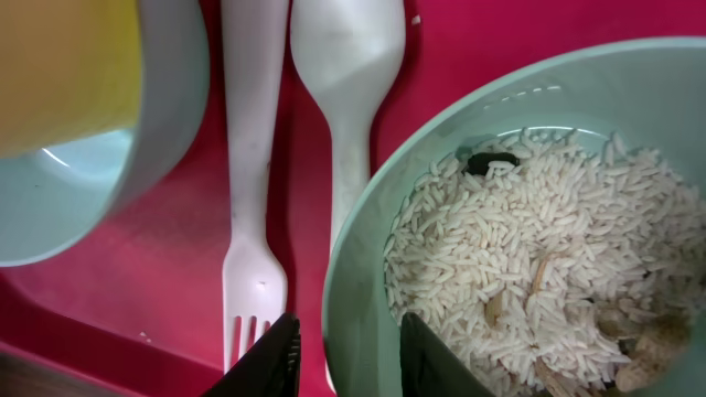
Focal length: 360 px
**Find out if point [496, 138] is farther than 300mm from the camera
(Y/N)**
N

**Camera distance of point [267, 88] in millimeters?**
Maybe 119mm.

**Please give distance of point [306, 299] from point [99, 196]. Use millimeters.**
Approximately 88mm.

**Depth reading at point [314, 294] in millimeters?**
Roughly 136mm.

**Can you tell how far point [263, 121] is from the camera in millimeters?**
Depth: 122mm.

**If I'm looking through this camera, how far away is point [224, 175] in millimeters?**
It's 131mm away.

